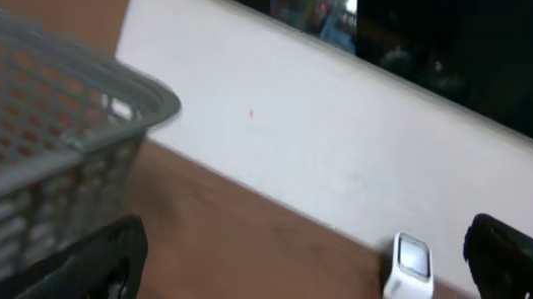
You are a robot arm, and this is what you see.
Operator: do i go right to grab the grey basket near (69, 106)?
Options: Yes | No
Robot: No
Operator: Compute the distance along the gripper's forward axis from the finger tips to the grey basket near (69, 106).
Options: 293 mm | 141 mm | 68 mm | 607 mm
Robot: 293 mm
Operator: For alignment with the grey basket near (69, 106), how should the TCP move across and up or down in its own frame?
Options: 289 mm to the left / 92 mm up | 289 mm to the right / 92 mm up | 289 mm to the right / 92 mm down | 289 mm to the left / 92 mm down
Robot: 289 mm to the left / 92 mm down
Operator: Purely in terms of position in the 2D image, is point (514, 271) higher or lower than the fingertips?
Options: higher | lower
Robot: lower
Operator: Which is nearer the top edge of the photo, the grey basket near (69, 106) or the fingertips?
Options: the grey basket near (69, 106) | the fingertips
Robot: the grey basket near (69, 106)
